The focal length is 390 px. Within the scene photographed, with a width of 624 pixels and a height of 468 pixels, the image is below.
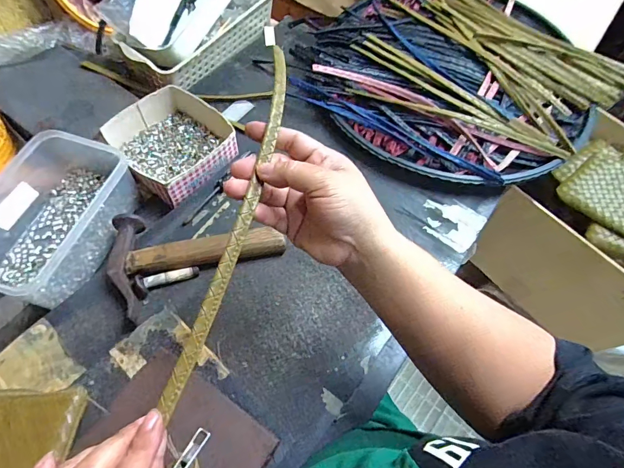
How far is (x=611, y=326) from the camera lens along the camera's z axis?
69.6cm

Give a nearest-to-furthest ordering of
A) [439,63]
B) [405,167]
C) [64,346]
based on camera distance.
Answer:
[64,346]
[405,167]
[439,63]

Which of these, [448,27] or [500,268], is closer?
[448,27]

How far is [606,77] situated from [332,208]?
2.033 ft

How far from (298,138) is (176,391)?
189mm

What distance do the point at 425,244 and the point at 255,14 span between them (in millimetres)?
500

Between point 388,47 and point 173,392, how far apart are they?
58.8cm

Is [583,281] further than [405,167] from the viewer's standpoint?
Yes

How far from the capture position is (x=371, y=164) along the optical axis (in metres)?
0.57

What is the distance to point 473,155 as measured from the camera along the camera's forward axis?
1.868 feet

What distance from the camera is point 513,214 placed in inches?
28.12

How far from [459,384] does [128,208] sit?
1.417 ft

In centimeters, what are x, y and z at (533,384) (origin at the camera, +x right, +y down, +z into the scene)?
(14.9, 10.1, 27.3)

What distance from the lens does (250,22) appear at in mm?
670

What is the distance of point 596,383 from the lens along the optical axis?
0.26m

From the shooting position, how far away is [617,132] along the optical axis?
0.74 m

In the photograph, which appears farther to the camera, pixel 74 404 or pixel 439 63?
pixel 439 63

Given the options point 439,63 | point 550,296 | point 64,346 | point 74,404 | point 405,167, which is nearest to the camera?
point 74,404

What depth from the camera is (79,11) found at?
61.9 centimetres

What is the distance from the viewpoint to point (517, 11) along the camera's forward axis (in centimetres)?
71.3

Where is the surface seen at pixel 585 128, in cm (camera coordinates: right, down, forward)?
(41.6, -16.2, 59.5)

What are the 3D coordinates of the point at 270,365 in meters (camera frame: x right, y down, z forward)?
(-0.044, 0.137, 0.414)

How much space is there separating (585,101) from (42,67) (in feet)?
2.79
